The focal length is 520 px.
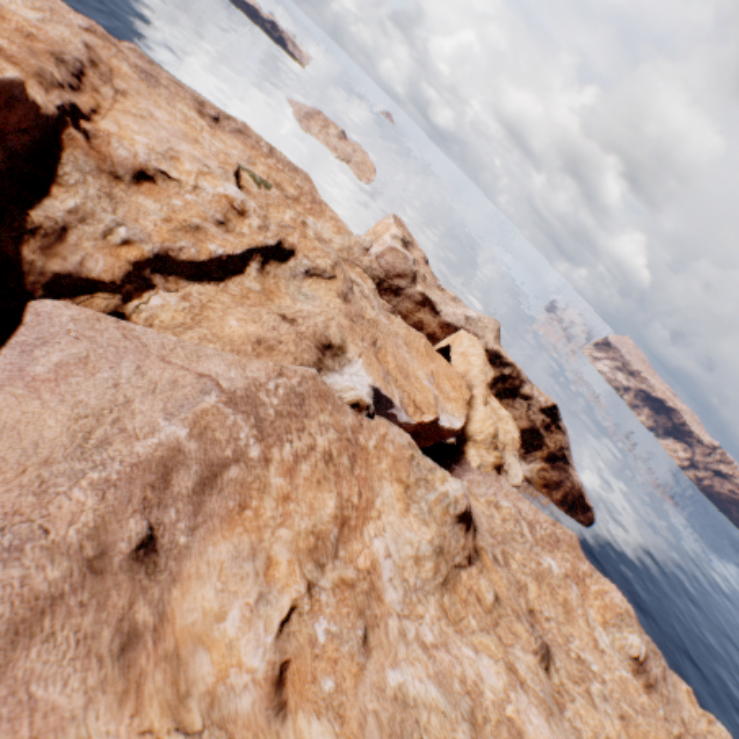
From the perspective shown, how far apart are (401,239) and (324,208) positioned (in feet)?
36.5

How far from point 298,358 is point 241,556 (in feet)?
44.2

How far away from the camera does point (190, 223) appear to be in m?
32.7

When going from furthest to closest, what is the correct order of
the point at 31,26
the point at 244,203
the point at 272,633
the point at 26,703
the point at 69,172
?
the point at 244,203
the point at 31,26
the point at 69,172
the point at 272,633
the point at 26,703

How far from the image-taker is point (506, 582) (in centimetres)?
3411

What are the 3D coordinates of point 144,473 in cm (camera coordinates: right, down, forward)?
(-741, 330, 1787)

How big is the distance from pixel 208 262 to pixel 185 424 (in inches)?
615

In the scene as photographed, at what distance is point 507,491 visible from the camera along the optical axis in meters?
52.3

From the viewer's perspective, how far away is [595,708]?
2919cm

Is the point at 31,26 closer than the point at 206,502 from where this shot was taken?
No

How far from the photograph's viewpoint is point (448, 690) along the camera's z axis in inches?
920

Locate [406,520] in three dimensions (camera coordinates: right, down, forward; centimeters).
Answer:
(197, 784, 2899)

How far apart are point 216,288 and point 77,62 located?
16.7 metres

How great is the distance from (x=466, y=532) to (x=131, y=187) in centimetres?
2931

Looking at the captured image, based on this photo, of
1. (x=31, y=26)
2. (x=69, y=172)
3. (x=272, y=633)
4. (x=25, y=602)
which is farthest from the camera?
(x=31, y=26)

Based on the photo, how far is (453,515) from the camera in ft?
99.3

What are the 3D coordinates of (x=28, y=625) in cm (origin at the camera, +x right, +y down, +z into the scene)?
(-807, 594, 1331)

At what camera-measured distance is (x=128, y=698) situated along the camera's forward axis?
560 inches

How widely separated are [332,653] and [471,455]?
3514cm

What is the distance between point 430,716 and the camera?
21.7 meters

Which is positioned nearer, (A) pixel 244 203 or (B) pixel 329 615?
(B) pixel 329 615

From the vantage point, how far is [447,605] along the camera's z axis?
28.0 meters

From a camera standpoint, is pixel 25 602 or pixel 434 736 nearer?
pixel 25 602
